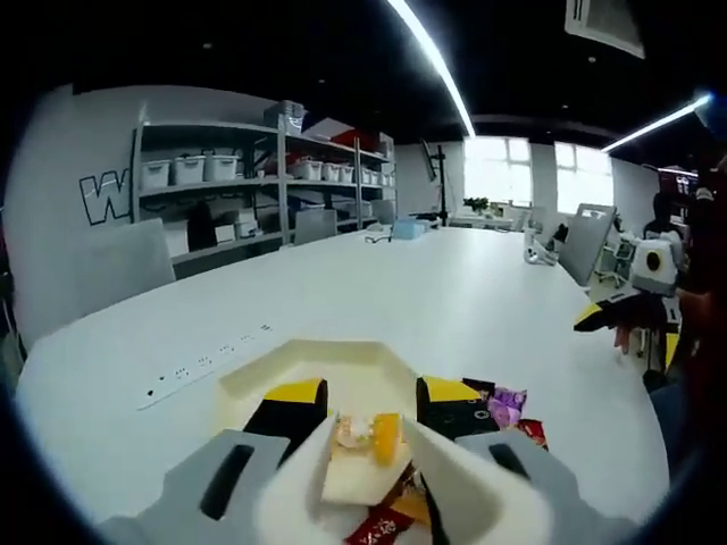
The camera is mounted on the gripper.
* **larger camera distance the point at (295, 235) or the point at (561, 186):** The point at (561, 186)
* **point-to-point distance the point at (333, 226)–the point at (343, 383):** 2.33 m
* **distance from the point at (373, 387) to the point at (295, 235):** 2.30 m
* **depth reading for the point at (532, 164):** 4.11 m
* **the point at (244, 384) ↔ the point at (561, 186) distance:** 6.13 m
